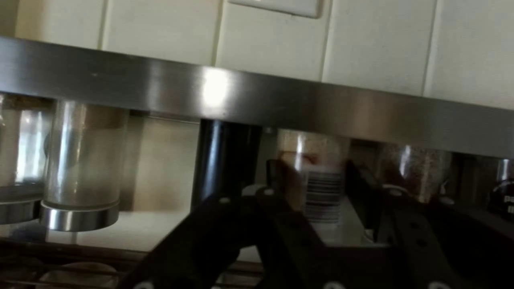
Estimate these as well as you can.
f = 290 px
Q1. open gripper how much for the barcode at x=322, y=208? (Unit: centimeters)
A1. Probably around 1.9 centimeters.

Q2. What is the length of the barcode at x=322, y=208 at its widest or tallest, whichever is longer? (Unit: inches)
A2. I'd say 1.1 inches.

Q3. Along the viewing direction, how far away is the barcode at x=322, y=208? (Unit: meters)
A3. Its depth is about 0.160 meters.

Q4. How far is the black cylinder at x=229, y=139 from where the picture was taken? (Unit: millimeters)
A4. Looks like 176 millimeters.

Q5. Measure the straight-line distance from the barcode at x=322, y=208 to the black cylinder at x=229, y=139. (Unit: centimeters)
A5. I'd say 6.6 centimeters.

